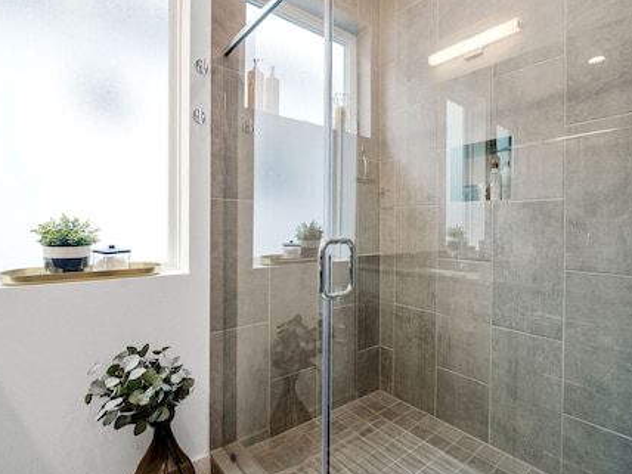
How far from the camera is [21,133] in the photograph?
121cm

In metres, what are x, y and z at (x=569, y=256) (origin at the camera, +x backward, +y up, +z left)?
(-1.25, -0.07, -0.96)

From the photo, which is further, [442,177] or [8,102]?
[442,177]

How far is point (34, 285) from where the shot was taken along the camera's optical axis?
3.76 feet

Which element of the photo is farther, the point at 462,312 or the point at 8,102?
the point at 462,312

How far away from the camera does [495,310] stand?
1.46m

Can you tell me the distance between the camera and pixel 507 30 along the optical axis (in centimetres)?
135

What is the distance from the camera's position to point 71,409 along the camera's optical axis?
1.21 m

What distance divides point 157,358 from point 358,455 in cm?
88

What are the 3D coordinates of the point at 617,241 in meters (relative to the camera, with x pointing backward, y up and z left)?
(-1.12, -0.01, -1.04)

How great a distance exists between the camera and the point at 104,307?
1.26 m

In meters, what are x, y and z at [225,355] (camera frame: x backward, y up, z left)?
(-1.53, -0.51, 0.39)

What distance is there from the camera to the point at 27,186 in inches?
48.3

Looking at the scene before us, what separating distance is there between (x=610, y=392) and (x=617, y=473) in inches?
10.4

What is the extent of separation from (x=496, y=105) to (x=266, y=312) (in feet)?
4.30

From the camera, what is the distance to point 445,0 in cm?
149

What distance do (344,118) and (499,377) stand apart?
1.28 meters

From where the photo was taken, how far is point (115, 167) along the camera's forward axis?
138 cm

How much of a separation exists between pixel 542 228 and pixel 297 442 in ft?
4.16

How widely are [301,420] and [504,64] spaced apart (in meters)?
1.65
